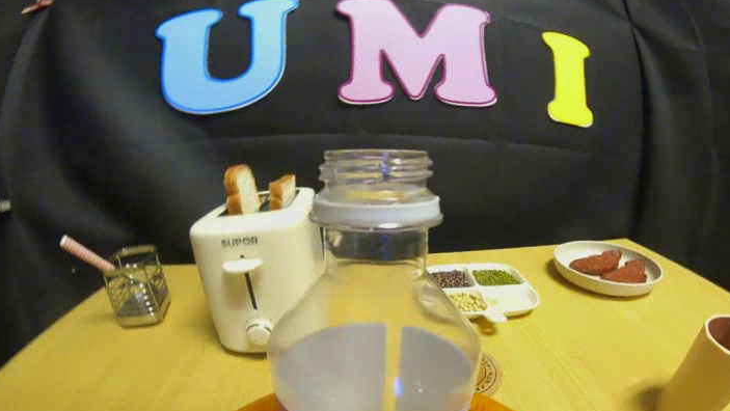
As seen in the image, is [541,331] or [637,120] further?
[637,120]

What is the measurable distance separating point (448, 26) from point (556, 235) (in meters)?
0.631

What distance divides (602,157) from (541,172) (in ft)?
0.765

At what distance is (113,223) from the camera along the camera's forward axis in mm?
613

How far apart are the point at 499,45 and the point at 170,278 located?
90.6cm

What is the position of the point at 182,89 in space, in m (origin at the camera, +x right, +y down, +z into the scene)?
(-0.375, -0.288, 0.596)

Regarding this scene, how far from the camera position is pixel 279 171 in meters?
0.655

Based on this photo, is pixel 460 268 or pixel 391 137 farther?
pixel 391 137

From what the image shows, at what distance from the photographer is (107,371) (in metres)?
0.252

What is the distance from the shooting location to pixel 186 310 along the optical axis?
0.423 m

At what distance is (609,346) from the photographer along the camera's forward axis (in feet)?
0.871

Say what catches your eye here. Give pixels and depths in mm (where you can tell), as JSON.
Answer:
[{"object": "divided tray", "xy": [505, 294], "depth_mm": 409}, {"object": "plate", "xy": [609, 268], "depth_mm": 442}, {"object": "bottle", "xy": [376, 350], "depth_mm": 74}, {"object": "tan cup", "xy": [717, 374]}, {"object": "coaster", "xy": [486, 374], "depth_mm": 256}, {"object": "wooden table", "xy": [120, 380], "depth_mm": 240}]

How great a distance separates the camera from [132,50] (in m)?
0.552

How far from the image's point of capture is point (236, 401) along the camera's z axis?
0.231 meters

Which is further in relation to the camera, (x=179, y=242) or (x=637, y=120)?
(x=637, y=120)

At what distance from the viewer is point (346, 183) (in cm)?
8.5

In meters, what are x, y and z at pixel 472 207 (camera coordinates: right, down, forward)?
(0.235, 0.000, 0.717)

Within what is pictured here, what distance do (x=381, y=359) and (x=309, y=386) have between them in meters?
0.020
